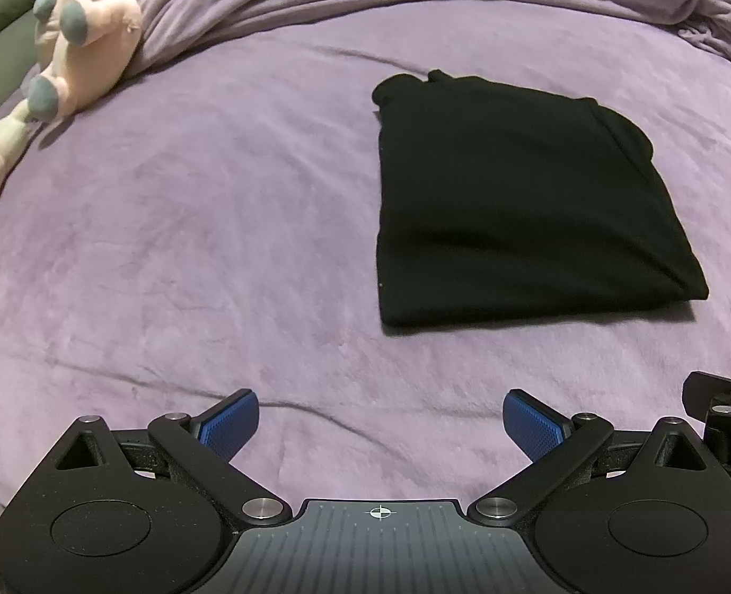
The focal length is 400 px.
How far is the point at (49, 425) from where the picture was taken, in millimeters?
241 millimeters
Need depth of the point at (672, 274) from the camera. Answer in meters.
0.210 meters
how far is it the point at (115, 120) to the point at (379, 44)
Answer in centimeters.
41.8 centimeters
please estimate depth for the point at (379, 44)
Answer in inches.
17.9 inches
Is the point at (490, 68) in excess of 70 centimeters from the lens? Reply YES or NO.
NO
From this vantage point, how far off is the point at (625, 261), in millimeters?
220 millimeters
